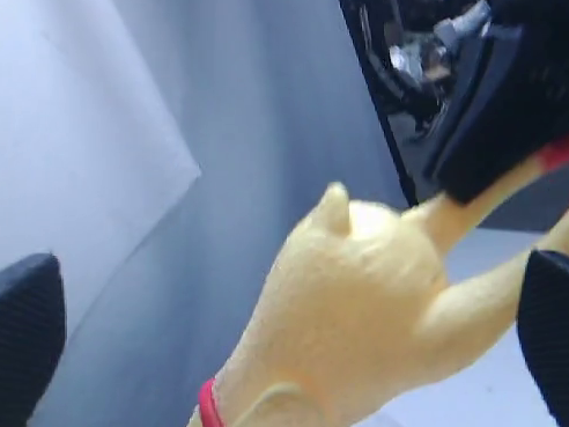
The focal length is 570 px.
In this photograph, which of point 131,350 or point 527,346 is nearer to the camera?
point 527,346

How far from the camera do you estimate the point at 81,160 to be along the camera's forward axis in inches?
29.96

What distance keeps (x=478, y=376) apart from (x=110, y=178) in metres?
0.52

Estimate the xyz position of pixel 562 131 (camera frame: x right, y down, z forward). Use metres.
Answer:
(0.107, -0.032, 0.219)

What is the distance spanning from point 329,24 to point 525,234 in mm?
530

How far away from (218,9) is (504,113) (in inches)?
29.16

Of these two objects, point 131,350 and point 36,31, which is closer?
point 36,31

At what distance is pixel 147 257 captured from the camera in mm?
853

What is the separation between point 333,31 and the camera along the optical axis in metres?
1.07

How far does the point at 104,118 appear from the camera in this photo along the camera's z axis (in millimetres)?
772

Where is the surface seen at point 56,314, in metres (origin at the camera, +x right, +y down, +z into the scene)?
(-0.043, 0.019, 0.110)

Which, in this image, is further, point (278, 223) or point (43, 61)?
point (278, 223)

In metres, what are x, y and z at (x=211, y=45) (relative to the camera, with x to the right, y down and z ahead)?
(-0.115, -0.263, 0.874)

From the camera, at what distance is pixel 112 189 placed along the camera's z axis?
796mm

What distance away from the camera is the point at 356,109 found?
1.12 meters

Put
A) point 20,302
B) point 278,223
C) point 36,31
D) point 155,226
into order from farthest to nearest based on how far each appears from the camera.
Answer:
point 278,223, point 155,226, point 36,31, point 20,302

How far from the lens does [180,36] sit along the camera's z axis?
83.6 cm

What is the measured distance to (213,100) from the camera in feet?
2.92

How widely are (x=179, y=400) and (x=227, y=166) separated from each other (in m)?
0.37

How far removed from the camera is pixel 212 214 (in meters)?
0.92

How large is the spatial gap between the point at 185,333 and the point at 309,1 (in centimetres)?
61.7

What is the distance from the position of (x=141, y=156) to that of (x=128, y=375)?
0.32 m

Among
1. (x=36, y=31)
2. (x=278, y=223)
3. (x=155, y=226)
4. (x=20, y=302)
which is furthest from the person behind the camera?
(x=278, y=223)
